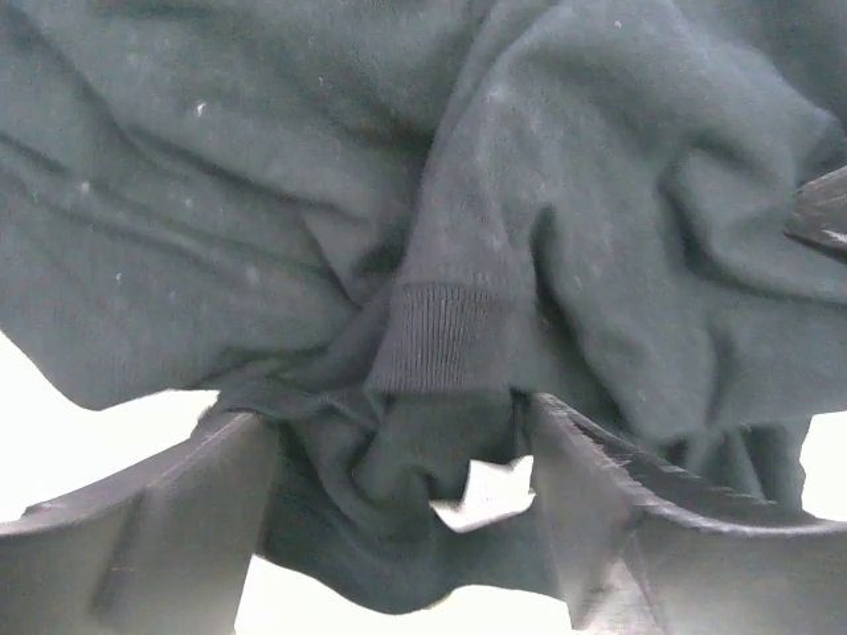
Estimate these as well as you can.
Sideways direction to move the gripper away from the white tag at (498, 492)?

left

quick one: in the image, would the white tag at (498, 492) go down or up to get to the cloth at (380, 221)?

up

